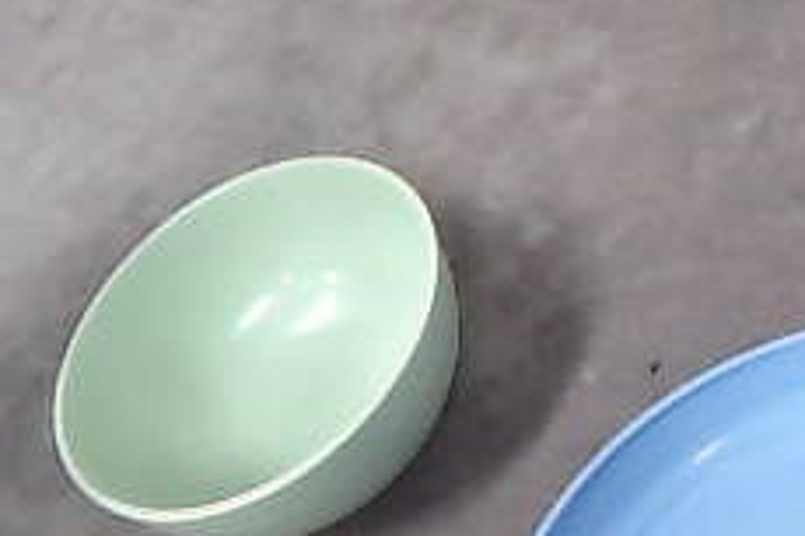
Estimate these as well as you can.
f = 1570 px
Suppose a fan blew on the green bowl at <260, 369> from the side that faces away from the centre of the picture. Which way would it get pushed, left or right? right
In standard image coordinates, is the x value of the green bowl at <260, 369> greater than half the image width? no
